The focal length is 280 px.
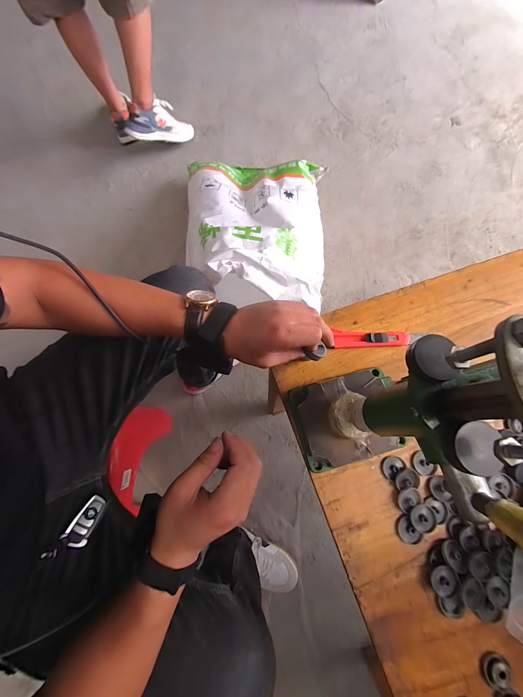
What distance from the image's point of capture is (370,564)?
36.4 cm

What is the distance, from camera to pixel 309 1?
1528mm

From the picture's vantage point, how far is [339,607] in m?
0.749

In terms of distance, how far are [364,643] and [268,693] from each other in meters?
0.592

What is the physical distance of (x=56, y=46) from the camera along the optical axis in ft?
4.218

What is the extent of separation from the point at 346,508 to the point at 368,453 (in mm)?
83

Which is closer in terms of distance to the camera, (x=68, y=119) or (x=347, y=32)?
(x=68, y=119)

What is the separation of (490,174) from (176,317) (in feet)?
5.059

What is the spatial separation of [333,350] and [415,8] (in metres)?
2.217

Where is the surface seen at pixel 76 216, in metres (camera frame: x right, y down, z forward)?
(-0.750, -0.534, 1.155)

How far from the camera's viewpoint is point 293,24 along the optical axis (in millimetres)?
1469

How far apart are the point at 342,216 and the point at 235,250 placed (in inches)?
26.74

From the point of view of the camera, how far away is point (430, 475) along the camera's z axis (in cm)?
39.4

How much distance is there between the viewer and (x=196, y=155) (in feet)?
3.872

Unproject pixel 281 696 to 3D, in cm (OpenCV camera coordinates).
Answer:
(5.3, 91.5, 74.9)

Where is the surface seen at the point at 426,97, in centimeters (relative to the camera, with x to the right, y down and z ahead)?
(77.0, -117.2, 132.9)

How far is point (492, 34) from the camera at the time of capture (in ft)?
4.866

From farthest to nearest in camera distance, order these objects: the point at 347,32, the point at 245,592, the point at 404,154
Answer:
the point at 347,32 > the point at 404,154 > the point at 245,592

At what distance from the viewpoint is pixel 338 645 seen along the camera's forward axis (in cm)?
76.9

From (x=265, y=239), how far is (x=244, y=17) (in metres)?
1.581

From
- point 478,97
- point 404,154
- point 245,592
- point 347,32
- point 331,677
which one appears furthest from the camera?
point 347,32

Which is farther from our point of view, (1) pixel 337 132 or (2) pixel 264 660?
(1) pixel 337 132

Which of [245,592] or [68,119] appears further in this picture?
[68,119]
